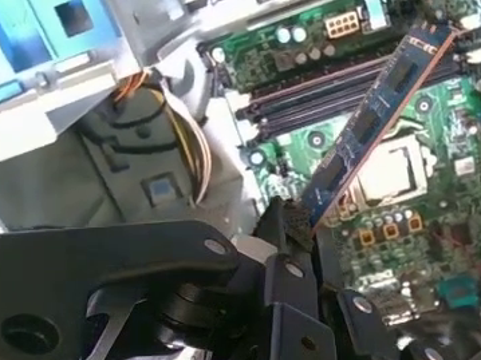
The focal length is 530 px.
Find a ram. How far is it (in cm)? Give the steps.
Position in the image: (381, 119)
Opposite edges: (307, 209), (438, 24)
Size in pixels = √((438 − 307)² + (209 − 24)²) = 227 px
Physical size ≈ 6.1 cm
Distance = focal length × physical size ÷ size in pixels = 530 × 6.1 ÷ 227 = 14.2 cm
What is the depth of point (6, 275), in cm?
7.5
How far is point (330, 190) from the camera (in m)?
0.15
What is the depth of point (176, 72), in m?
0.33
